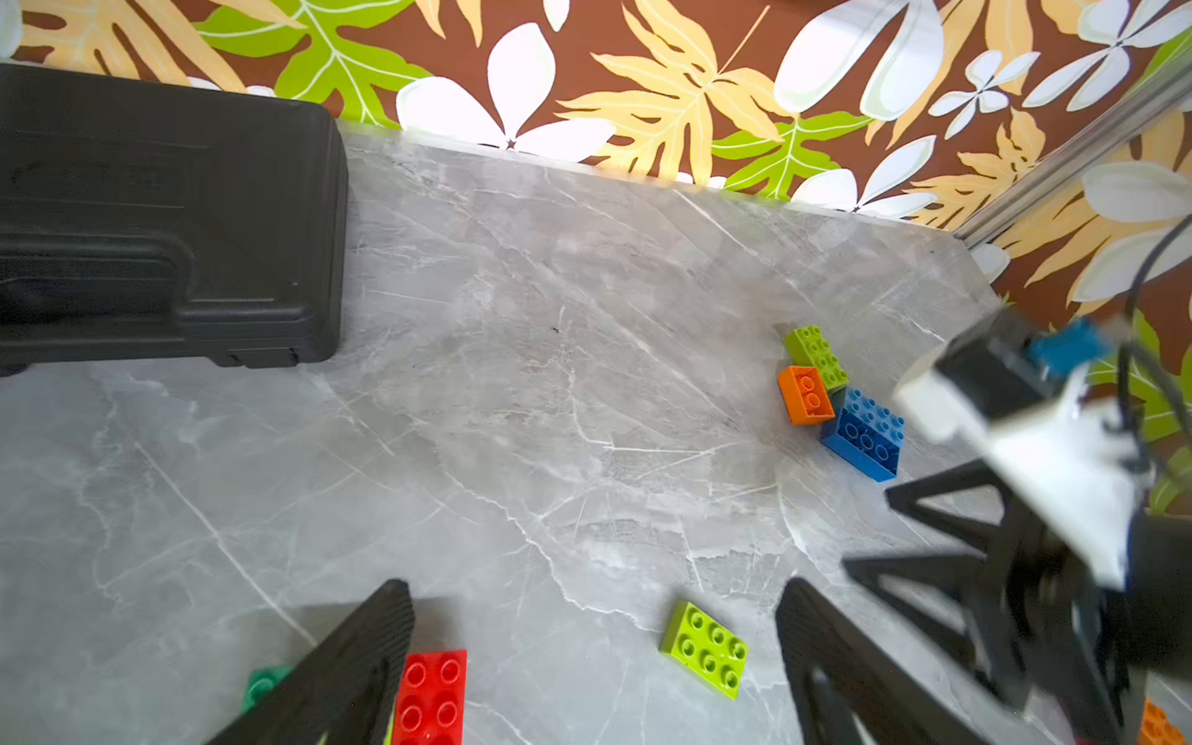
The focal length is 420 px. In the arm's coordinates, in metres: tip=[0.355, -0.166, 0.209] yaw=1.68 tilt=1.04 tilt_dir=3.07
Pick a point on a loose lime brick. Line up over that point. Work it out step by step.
Loose lime brick: pixel (705, 649)
Going straight down, the gripper lands at: (501, 624)
Error right in the image ≈ 0.127 m
Error up in the image ≈ -0.013 m
Image right, in the arm's axes = (cos(yaw), sin(yaw)) = (cos(1.68), sin(1.68)) = (-0.109, 0.994)
Image up, in the arm's axes = (-sin(yaw), cos(yaw)) = (-0.994, -0.109)
Move = error right × image right + error up × image up = 0.127 × (-0.109, 0.994) + (-0.013) × (-0.994, -0.109) = (-0.001, 0.128) m
Target = tip + move = (0.355, -0.166) + (-0.001, 0.128) = (0.354, -0.038) m
Distance to move = √((-0.001)² + 0.128²) = 0.128 m
Lined up before the move (within 0.02 m)? 0.128 ≥ 0.02, so no
